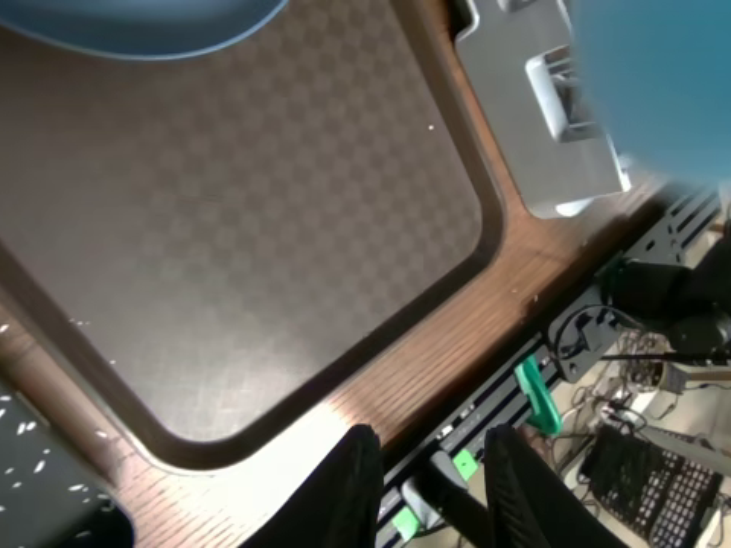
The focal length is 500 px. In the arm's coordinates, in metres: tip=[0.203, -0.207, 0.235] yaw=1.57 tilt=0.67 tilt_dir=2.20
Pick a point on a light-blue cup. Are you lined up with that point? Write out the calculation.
Light-blue cup: at (124, 29)
Spot straight below the gripper: (206, 301)
Gap right in the image ≈ -0.039 m
Gap up in the image ≈ 0.146 m
Image right, in the arm's axes = (cos(yaw), sin(yaw)) = (cos(1.57), sin(1.57)) = (0.001, 1.000)
Image up, in the arm's axes = (-sin(yaw), cos(yaw)) = (-1.000, 0.001)
Move = gap right * image right + gap up * image up = -0.039 * (0.001, 1.000) + 0.146 * (-1.000, 0.001) = (-0.146, -0.039) m
New position = tip + move = (0.203, -0.207) + (-0.146, -0.039) = (0.057, -0.246) m
Distance to move = sqrt((-0.146)^2 + (-0.039)^2) = 0.151 m
Lined up (within 0.02 m)? 0.151 >= 0.02, so no
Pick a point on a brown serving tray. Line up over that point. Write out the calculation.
Brown serving tray: at (221, 210)
Spot straight below the gripper: (206, 301)
Gap right in the image ≈ 0.010 m
Gap up in the image ≈ 0.054 m
Image right, in the arm's axes = (cos(yaw), sin(yaw)) = (cos(1.57), sin(1.57)) = (0.001, 1.000)
Image up, in the arm's axes = (-sin(yaw), cos(yaw)) = (-1.000, 0.001)
Move = gap right * image right + gap up * image up = 0.010 * (0.001, 1.000) + 0.054 * (-1.000, 0.001) = (-0.054, 0.010) m
New position = tip + move = (0.203, -0.207) + (-0.054, 0.010) = (0.149, -0.197) m
Distance to move = sqrt((-0.054)^2 + 0.010^2) = 0.055 m
Already lined up (within 0.02 m)? 0.055 >= 0.02, so no
